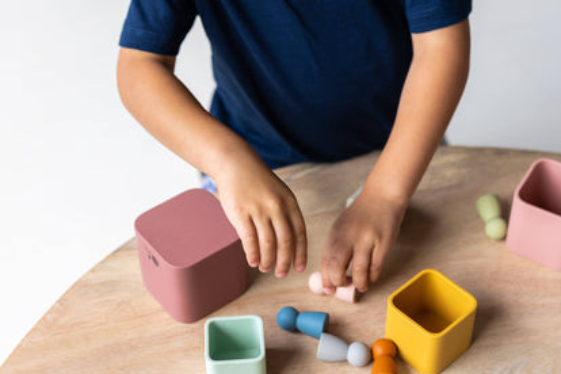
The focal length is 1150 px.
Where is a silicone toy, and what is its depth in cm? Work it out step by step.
Location: (190, 255)
Edge pixels: (174, 197), (206, 315)
Size in the image = sqrt((206 - 174)^2 + (315 - 197)^2) = 122 px
True size: about 11.1 cm
Distance = focal length * true size / size in the image = 1150 * 11.1 / 122 = 104.6 cm
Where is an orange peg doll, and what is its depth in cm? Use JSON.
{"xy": [384, 366], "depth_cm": 99.7}
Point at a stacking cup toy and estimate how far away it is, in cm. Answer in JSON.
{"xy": [554, 213], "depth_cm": 115.8}
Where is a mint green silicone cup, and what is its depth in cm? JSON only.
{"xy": [236, 355], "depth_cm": 103.2}
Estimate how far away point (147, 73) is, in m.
1.139
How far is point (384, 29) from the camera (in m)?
1.226
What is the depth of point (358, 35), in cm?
123.0
